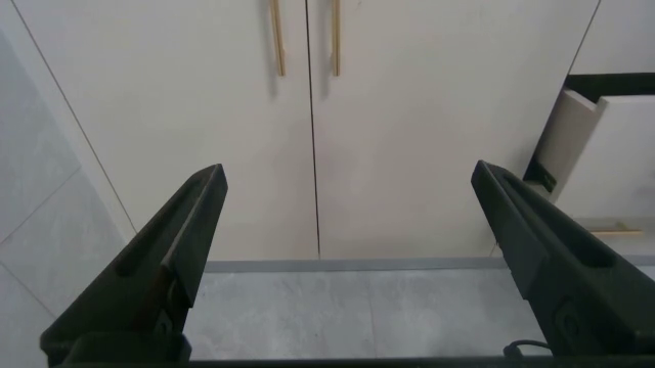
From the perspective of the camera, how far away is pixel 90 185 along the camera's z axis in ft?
2.13

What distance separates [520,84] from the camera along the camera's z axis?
519 millimetres

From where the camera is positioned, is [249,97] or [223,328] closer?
[249,97]

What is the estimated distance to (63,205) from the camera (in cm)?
59.0

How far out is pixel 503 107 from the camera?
0.55m

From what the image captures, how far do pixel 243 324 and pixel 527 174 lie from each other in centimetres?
69.9

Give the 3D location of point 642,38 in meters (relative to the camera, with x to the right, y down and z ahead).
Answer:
(0.466, -0.221, 0.479)

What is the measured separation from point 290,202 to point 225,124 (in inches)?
8.00

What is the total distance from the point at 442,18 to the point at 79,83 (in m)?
0.56

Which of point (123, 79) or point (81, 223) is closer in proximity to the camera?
point (123, 79)

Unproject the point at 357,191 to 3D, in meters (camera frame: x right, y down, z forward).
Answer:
(0.068, 0.005, 0.659)

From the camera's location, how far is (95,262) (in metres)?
0.66

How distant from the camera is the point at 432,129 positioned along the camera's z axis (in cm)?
57.1

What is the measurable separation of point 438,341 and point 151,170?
0.70 metres

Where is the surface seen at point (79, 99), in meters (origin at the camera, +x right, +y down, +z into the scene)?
(-0.400, -0.148, 0.545)

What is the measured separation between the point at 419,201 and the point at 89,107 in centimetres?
61.7

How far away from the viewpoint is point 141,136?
1.923ft

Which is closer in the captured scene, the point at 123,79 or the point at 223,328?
the point at 123,79

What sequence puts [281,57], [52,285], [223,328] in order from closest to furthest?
[281,57], [52,285], [223,328]

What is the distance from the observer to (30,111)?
528 millimetres

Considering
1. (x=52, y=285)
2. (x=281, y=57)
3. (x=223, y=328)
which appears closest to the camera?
(x=281, y=57)

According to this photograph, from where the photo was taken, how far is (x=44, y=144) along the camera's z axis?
21.76 inches

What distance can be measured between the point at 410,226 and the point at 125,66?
59.9 cm
